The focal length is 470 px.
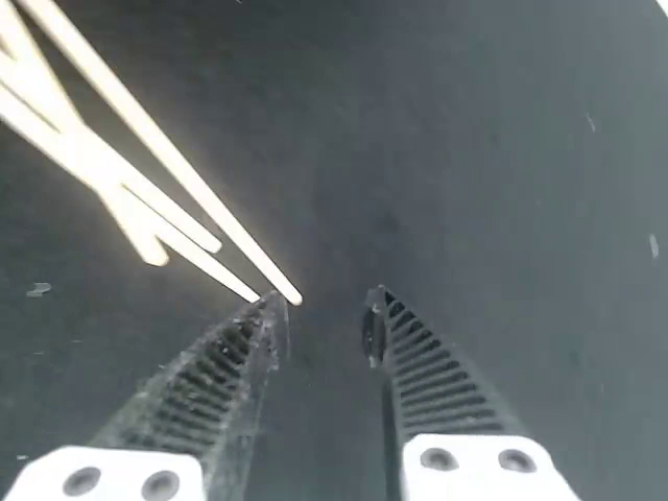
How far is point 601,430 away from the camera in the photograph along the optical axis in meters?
0.334

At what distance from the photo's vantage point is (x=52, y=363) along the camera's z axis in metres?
0.166

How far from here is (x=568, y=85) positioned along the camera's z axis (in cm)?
33.4

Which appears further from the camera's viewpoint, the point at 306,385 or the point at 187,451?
the point at 306,385

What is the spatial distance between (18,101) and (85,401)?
0.355ft

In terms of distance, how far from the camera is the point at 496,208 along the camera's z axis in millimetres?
289

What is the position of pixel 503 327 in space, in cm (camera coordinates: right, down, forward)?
(10.6, 4.9, 28.7)

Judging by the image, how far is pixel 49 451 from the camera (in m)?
0.164

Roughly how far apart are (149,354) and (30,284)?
4.8cm

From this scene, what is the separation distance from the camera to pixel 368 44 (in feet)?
0.806

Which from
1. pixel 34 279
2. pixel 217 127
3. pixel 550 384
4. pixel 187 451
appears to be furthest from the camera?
pixel 550 384

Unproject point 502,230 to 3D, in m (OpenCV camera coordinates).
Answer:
(0.107, -0.010, 0.291)

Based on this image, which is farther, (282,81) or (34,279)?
(282,81)

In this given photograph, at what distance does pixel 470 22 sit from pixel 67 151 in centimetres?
23.5

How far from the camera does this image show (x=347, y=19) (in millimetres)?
239

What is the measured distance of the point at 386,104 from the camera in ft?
0.820

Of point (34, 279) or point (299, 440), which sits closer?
point (34, 279)

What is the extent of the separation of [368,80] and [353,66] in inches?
0.44

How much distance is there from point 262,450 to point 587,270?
0.257 meters

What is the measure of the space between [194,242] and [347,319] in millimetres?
82

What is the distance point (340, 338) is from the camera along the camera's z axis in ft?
0.747

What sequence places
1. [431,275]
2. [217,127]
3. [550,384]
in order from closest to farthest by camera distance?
1. [217,127]
2. [431,275]
3. [550,384]

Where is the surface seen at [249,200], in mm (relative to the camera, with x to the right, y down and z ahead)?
(-34, -20, 207)
